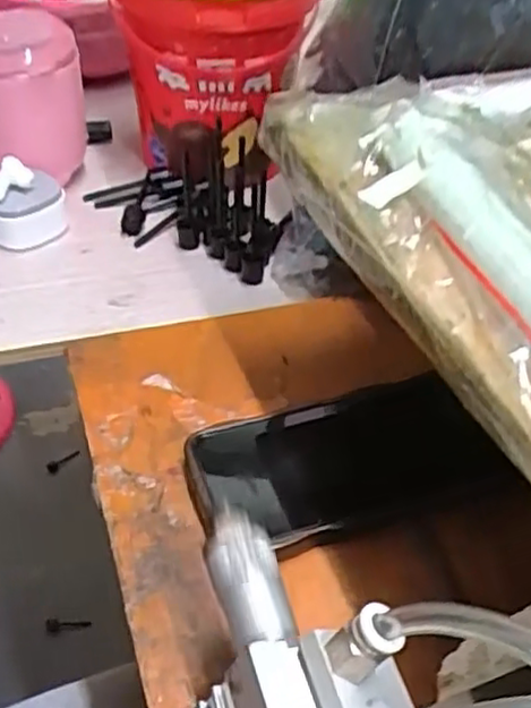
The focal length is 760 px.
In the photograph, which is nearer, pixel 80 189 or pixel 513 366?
pixel 513 366

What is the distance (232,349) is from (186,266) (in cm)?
9.8

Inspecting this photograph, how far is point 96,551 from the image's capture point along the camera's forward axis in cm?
117.6

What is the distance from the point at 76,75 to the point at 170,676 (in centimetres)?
39.8

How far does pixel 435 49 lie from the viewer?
0.415 m

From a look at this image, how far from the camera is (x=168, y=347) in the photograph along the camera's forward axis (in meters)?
0.446

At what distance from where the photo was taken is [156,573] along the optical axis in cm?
32.6

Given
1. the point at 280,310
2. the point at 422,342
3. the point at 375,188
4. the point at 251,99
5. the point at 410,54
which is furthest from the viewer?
the point at 251,99

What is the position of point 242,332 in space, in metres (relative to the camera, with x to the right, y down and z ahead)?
(-0.013, -0.011, 0.452)

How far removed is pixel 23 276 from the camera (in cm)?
49.2

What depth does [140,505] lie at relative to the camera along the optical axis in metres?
0.355

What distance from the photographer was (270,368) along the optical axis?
1.397ft

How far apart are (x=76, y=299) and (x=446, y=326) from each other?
287 mm

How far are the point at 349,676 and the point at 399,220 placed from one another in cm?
16.7

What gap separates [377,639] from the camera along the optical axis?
0.192m

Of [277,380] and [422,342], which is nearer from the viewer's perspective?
[422,342]

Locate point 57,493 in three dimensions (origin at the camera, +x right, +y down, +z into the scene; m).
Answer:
(-0.352, 0.236, 1.260)

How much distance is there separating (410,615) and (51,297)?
0.348 metres

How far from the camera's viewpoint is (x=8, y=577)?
113.2 cm

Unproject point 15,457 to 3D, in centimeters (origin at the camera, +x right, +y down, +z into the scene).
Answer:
(-43.0, 17.9, 129.4)

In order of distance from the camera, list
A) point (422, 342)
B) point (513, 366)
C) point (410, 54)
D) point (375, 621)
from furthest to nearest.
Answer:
point (410, 54)
point (422, 342)
point (513, 366)
point (375, 621)

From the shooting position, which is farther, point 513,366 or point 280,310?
point 280,310

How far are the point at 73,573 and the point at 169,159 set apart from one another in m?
0.779
